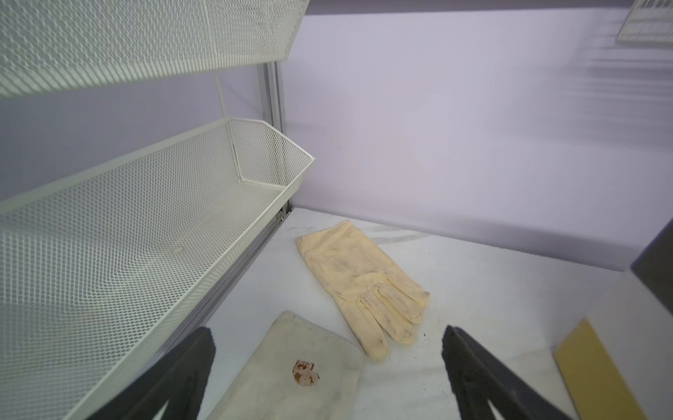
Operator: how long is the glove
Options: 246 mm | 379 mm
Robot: 246 mm
